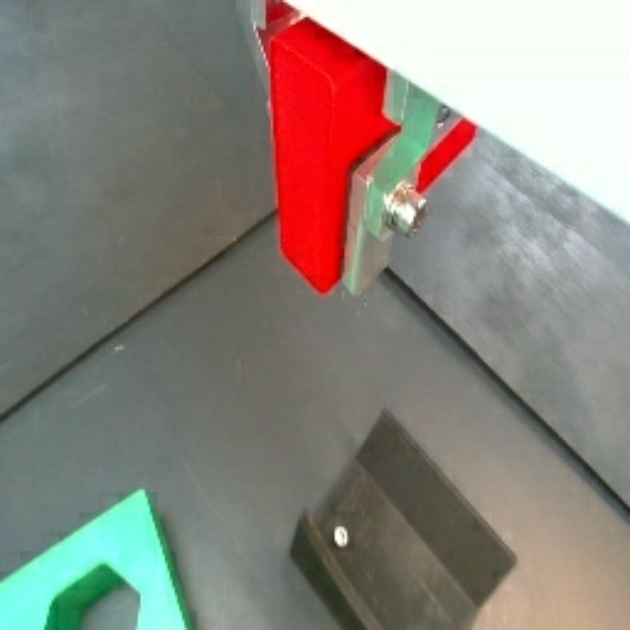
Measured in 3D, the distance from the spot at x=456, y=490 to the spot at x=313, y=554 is 0.117 m.
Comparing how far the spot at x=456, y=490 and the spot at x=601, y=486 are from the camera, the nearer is the spot at x=456, y=490.
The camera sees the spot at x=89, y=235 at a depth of 0.323 m.
